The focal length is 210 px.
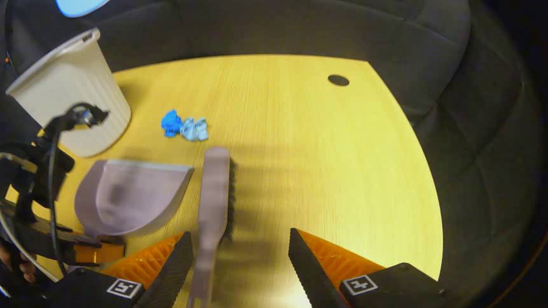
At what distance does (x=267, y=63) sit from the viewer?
469 mm

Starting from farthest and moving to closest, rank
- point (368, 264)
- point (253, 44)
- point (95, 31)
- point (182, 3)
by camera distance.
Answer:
point (253, 44) > point (182, 3) > point (95, 31) > point (368, 264)

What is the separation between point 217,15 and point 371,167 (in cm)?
49.8

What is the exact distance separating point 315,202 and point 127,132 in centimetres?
37.3

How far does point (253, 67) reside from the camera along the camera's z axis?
18.00 inches

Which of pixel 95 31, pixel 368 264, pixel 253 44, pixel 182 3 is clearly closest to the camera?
pixel 368 264

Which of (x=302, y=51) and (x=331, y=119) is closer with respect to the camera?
(x=331, y=119)

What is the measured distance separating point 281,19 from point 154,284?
565 millimetres

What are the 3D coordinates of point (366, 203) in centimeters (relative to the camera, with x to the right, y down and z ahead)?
(13.6, 7.9, 26.3)

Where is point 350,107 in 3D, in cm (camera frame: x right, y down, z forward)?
(15.4, -10.3, 37.6)

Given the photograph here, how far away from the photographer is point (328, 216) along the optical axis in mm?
253

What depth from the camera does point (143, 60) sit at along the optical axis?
451 millimetres

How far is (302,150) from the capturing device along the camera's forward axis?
1.029 ft

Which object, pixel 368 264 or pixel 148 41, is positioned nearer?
pixel 368 264

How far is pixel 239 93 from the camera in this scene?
39.0cm

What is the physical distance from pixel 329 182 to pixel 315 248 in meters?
0.177

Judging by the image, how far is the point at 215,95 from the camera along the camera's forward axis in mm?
387

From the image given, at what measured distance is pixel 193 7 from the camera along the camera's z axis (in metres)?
0.338

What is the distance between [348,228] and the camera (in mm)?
244

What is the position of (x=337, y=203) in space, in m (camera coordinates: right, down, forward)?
(0.089, 0.076, 0.264)

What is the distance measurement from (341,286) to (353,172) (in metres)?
0.240

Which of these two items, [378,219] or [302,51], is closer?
[378,219]

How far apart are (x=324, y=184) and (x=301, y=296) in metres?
0.175
